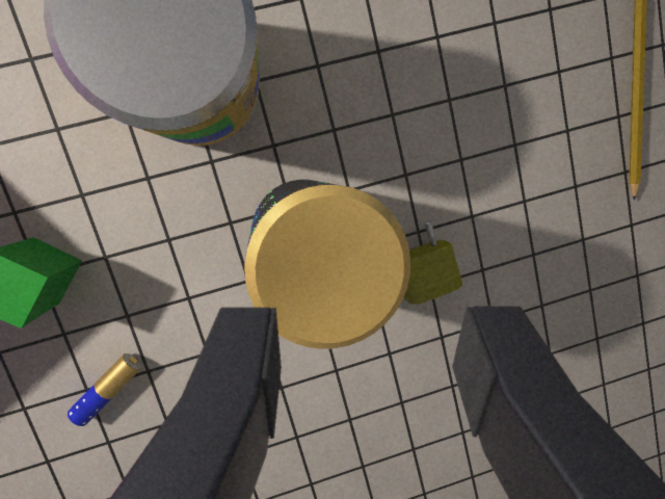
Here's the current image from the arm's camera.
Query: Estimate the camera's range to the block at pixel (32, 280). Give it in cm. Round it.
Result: 23 cm
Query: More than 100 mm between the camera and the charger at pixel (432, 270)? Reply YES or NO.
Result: YES
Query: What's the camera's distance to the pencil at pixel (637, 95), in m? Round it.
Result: 0.30 m
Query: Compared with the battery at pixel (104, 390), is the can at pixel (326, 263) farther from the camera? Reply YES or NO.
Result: NO
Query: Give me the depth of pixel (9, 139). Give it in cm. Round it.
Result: 26 cm
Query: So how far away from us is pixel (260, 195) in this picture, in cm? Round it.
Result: 28 cm
